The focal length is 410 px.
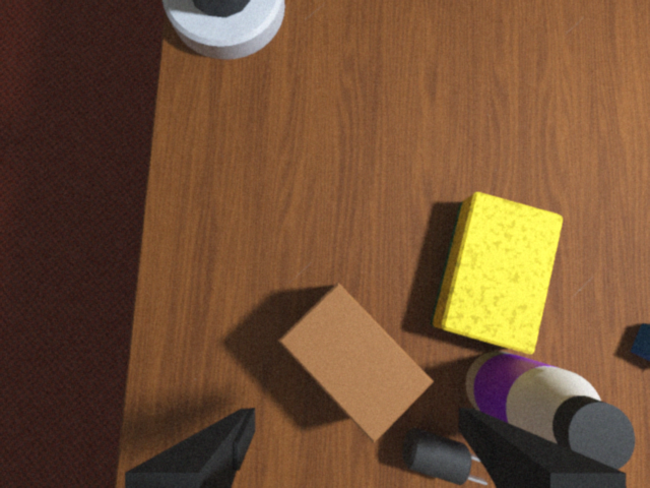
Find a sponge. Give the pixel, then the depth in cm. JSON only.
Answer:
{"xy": [497, 271], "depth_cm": 27.0}

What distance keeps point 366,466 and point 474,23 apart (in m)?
0.340

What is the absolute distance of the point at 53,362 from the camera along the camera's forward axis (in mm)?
886

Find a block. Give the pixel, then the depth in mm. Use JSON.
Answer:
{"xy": [355, 362], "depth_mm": 237}

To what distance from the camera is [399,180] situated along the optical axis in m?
0.308

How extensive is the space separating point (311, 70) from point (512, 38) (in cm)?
16.0

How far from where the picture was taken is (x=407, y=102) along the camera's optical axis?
1.037 ft

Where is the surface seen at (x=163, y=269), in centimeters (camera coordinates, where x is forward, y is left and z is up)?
(29.8, 11.7, -1.9)

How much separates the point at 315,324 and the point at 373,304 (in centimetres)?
7.0

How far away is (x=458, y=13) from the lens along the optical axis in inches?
12.82

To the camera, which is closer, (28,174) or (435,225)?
(435,225)

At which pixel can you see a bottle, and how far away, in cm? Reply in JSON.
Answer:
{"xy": [550, 406], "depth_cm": 20.3}

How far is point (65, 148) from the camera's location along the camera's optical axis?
3.097 ft

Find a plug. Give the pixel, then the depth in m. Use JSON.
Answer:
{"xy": [439, 456], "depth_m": 0.259}

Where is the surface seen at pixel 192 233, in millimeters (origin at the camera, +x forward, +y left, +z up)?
(302, 97, 8)

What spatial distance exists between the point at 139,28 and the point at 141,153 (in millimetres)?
306

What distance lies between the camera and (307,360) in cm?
23.7

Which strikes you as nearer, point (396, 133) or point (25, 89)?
point (396, 133)

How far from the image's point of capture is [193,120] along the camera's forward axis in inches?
12.30

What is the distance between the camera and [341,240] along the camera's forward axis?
0.302m

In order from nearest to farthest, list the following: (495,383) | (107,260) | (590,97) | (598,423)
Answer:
(598,423)
(495,383)
(590,97)
(107,260)
